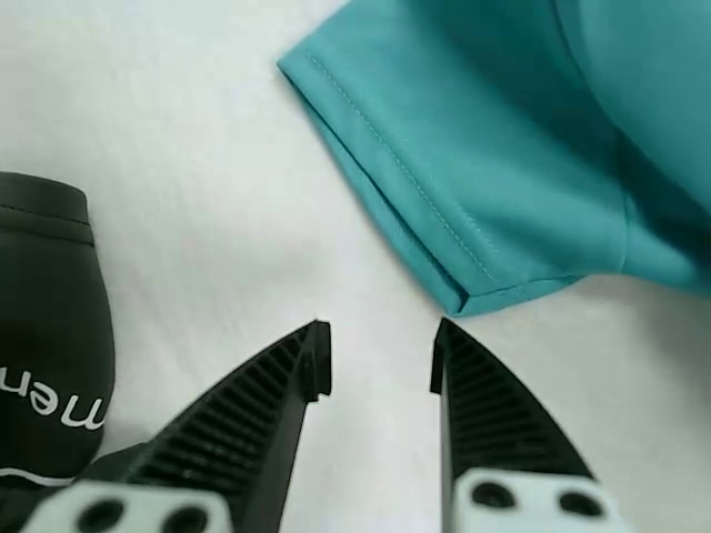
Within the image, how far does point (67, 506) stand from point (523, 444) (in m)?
0.072

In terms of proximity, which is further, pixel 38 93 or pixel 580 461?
pixel 38 93

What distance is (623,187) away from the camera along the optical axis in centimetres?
16.3

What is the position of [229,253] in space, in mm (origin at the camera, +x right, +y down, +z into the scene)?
(-47, -5, 186)

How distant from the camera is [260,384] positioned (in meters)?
0.107

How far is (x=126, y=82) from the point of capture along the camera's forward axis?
0.182 metres

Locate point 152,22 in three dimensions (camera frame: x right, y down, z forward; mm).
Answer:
(-71, -87, 178)

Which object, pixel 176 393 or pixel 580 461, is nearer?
pixel 580 461

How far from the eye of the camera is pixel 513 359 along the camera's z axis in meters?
0.179

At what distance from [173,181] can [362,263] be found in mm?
76

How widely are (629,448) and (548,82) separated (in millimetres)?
130

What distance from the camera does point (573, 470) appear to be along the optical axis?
81 mm

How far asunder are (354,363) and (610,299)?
0.092 m

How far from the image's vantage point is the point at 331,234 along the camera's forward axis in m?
0.181

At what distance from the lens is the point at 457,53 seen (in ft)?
0.548

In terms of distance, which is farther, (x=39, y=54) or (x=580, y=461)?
(x=39, y=54)

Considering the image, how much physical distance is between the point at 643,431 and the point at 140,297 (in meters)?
0.190

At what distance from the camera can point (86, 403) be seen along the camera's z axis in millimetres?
187

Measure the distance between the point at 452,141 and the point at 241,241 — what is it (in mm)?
83

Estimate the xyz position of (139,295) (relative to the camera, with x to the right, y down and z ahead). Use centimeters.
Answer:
(-8.2, 1.1, 19.2)

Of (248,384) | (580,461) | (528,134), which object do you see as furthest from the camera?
(528,134)

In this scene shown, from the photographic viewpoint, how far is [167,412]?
7.81 inches

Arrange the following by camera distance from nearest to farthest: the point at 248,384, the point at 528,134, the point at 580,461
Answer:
the point at 580,461 < the point at 248,384 < the point at 528,134
